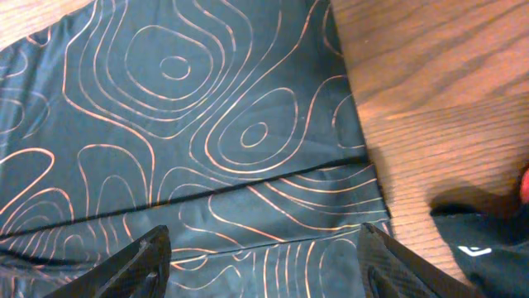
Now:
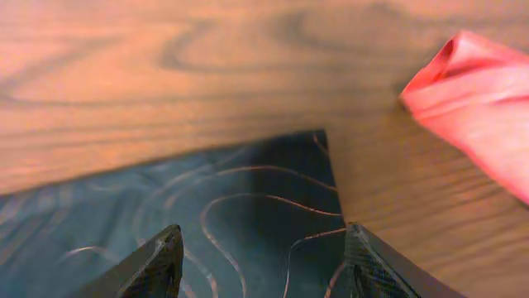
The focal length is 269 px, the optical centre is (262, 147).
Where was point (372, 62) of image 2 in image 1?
out of view
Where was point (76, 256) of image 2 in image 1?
[136, 36]
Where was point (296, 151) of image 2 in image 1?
out of view
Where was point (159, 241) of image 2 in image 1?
on the gripper
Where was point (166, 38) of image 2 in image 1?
out of view
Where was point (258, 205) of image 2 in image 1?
out of view
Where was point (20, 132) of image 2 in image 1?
out of view
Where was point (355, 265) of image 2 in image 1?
on the gripper
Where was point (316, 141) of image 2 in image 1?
out of view
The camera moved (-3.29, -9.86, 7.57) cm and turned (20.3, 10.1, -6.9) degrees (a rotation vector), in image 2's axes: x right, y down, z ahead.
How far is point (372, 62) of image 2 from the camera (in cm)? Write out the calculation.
In image 1: out of view, so can't triangulate
Estimated depth ≈ 20.0 cm
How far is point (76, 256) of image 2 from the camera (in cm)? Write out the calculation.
In image 1: (136, 36)
Lens distortion: small
With the camera's turn undone = (136, 36) rotated by (-20.3, -10.1, 6.9) degrees = (96, 115)
Shift in y = 115 - 256 = -141 px
Pixels from centre = 115 - 147 = -32 px
Depth = (focal length * move down - pixels from centre * move ahead) / shift = (269 * (-9.86) - (-32) * 7.57) / (-141) = (-2652.34 - (-242.24)) / (-141) = -2410.1 / (-141) = 17.1 cm
